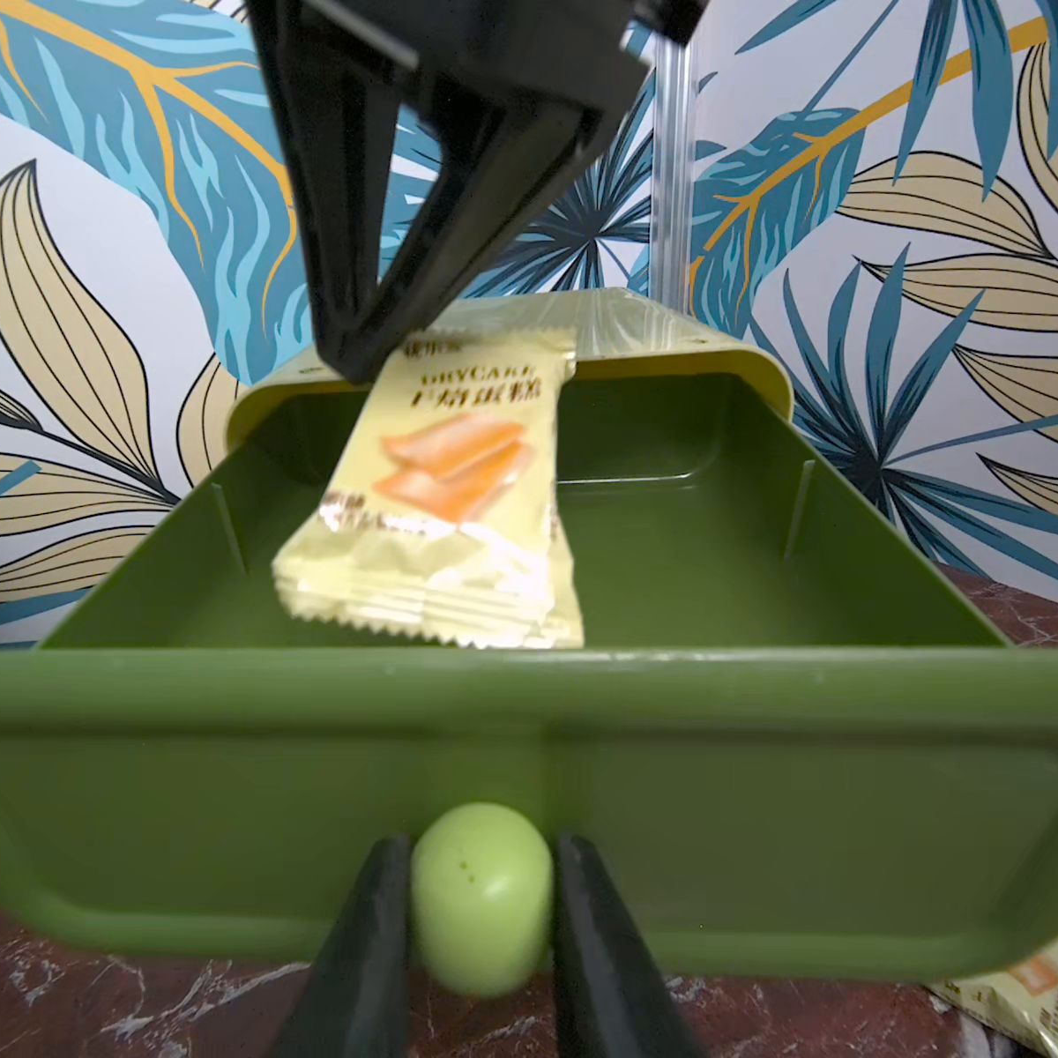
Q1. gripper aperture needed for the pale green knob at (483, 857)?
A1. 0.019 m

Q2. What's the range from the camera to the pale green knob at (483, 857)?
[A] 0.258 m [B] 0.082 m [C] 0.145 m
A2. B

